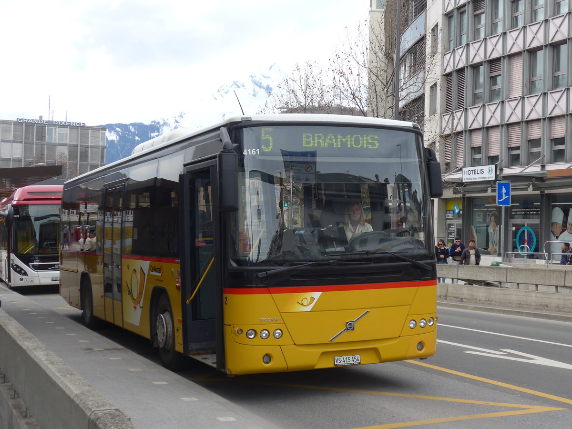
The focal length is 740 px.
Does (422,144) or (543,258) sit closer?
(422,144)

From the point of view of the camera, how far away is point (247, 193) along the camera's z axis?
734 cm

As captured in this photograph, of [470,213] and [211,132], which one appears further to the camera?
[470,213]

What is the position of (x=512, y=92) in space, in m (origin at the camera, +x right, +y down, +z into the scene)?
(11.26, -6.05, 36.62)

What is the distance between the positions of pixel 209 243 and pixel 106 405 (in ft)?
13.3

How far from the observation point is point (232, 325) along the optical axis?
24.0 feet

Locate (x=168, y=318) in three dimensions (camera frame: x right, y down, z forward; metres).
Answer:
(-1.44, 1.28, 9.08)

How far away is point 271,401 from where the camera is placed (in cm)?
755

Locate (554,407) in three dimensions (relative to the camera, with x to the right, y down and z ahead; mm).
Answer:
(2673, 1919, 7340)

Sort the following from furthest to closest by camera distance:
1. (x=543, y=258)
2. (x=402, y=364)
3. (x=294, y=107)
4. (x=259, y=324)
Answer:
(x=294, y=107), (x=543, y=258), (x=402, y=364), (x=259, y=324)

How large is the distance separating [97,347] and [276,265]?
15.6 feet

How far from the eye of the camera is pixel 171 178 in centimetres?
914

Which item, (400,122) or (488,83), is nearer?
(400,122)

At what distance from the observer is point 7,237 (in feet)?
77.6

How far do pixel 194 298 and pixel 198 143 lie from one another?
1763 millimetres

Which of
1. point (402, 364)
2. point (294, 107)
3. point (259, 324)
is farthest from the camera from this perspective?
point (294, 107)

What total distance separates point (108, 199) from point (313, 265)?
5720mm

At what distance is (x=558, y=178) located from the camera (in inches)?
1314

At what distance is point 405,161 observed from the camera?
7988 mm

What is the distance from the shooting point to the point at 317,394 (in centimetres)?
783

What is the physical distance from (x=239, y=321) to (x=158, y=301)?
2.58 m

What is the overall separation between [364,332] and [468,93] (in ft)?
111

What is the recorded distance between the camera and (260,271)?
7.23 m
